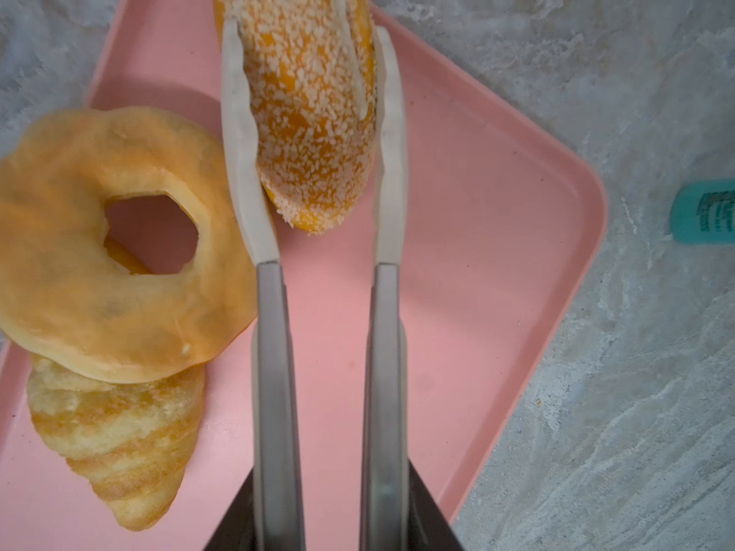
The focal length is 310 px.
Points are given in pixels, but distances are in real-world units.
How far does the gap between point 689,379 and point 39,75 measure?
0.44 metres

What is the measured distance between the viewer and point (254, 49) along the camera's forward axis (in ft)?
0.33

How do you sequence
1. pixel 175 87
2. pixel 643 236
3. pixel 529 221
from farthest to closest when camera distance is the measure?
pixel 643 236 → pixel 529 221 → pixel 175 87

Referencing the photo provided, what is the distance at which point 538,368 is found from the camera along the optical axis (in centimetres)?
22.5

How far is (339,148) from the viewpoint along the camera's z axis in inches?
4.57

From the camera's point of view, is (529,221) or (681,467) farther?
(681,467)

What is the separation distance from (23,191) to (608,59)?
0.29m

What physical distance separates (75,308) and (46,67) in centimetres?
11.7

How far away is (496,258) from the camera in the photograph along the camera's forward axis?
200 millimetres

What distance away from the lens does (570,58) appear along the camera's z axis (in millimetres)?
201

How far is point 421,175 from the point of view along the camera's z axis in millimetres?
181

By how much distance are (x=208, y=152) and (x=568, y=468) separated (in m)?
0.31

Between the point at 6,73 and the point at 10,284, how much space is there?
107 millimetres

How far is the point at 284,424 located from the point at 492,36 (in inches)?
8.32

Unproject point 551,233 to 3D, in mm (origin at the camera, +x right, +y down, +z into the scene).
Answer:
(111, -23, 208)

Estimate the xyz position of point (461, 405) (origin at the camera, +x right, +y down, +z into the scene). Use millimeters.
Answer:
(60, 81, 207)

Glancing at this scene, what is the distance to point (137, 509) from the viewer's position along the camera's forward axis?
0.13 m

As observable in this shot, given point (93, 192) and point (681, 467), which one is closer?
point (93, 192)

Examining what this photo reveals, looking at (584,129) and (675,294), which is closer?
(584,129)

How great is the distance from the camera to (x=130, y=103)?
13.8 cm

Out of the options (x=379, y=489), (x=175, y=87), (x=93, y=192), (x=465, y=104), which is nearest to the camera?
(x=379, y=489)

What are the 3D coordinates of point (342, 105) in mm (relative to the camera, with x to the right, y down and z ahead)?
(-9, -54, 111)

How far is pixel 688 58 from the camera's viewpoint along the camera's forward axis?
0.22 meters
